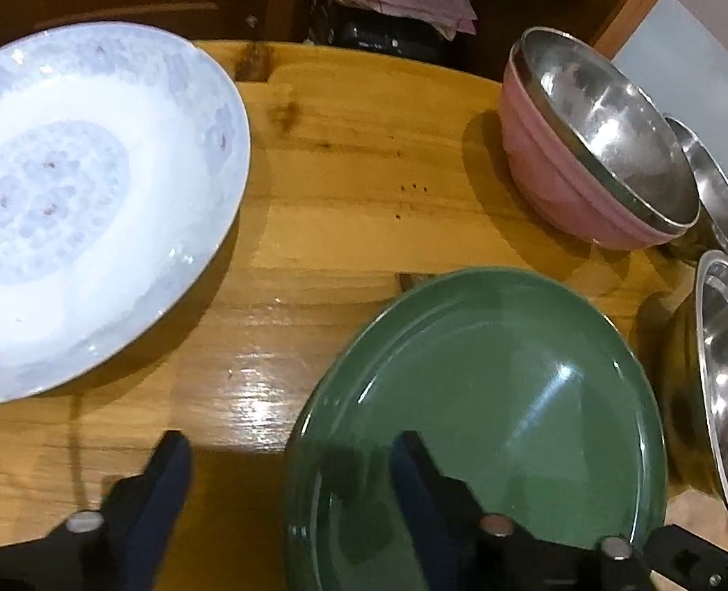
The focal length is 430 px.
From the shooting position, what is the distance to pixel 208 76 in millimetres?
143

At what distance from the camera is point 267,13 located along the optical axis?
951 mm

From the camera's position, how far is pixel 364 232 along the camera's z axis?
6.60 inches

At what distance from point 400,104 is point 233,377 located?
6.31 inches

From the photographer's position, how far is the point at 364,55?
0.722 feet

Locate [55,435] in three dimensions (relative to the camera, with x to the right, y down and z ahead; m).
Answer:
(-0.097, 0.044, 0.105)

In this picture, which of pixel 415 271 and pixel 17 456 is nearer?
pixel 17 456

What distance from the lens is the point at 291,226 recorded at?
0.160 meters

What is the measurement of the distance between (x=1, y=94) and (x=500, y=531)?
24.8 centimetres

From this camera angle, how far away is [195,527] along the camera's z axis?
11.0cm

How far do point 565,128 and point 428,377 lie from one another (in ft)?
0.353

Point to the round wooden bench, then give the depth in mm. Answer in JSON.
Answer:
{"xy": [358, 195], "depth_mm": 174}

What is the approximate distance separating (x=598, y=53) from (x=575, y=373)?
0.563 ft

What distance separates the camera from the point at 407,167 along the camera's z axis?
0.190m

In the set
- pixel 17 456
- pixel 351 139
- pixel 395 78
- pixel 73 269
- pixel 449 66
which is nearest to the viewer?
pixel 17 456

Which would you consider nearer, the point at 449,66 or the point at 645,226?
the point at 645,226

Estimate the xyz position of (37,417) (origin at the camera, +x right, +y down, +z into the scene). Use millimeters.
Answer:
(-105, 39, 105)

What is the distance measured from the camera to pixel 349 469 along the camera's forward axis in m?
0.124
